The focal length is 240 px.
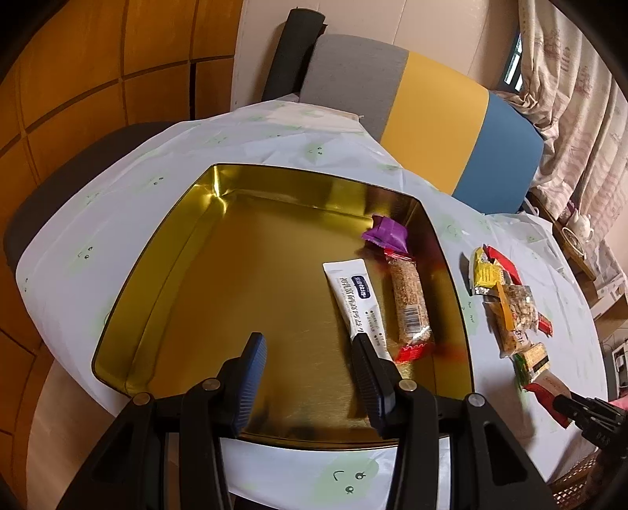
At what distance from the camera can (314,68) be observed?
71.0 centimetres

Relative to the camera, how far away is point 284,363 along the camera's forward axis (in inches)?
7.31

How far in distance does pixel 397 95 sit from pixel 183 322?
100.0 cm

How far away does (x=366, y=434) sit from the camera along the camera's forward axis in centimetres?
15.6

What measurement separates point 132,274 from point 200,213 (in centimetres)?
13.7

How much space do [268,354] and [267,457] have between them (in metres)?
0.085

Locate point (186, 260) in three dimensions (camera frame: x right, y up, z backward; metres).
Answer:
(-0.130, 0.014, -0.232)

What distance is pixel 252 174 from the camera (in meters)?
0.285

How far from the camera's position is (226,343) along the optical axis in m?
0.189

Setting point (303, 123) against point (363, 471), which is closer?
point (363, 471)

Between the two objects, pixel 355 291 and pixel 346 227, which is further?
pixel 346 227

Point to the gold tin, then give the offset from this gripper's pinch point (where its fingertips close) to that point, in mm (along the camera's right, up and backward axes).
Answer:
(275, 188), offset (-43, 146, -167)

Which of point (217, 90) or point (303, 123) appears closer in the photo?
point (303, 123)

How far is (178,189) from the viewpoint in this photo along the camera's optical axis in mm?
302

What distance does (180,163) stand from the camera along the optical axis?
34.6 cm

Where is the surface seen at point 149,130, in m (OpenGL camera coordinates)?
(-0.418, 0.378, -0.444)

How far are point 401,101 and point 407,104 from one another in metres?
0.026

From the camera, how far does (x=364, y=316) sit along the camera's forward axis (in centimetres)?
21.1
